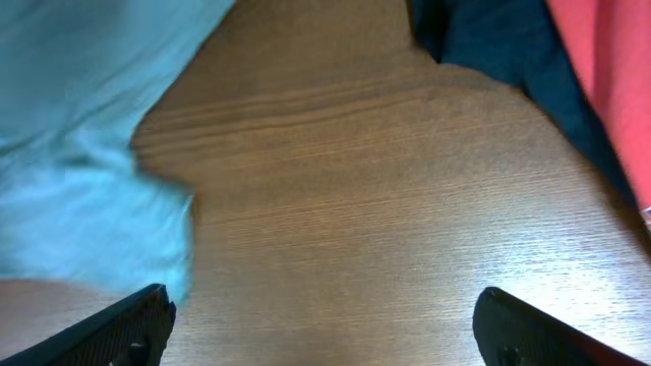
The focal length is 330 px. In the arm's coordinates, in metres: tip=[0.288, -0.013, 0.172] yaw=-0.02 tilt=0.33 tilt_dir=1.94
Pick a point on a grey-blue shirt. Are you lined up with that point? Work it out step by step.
Grey-blue shirt: at (82, 153)
Going straight down, the gripper lands at: (352, 197)
Gap right in the picture: about -0.245 m
Gap up in the picture: about 0.035 m
Picture right, in the arm's axes = (cos(yaw), sin(yaw)) = (cos(-0.02), sin(-0.02)) = (1.000, -0.020)
Picture up, in the arm's axes = (-sin(yaw), cos(yaw)) = (0.020, 1.000)
Move = gap right * picture right + gap up * picture up = -0.245 * (1.000, -0.020) + 0.035 * (0.020, 1.000) = (-0.244, 0.040) m
Target = tip + move = (0.288, -0.013) + (-0.244, 0.040) = (0.044, 0.027) m
Length of the move = sqrt((-0.244)^2 + 0.040^2) = 0.247 m
Lined up (within 0.02 m)? 0.247 >= 0.02, so no
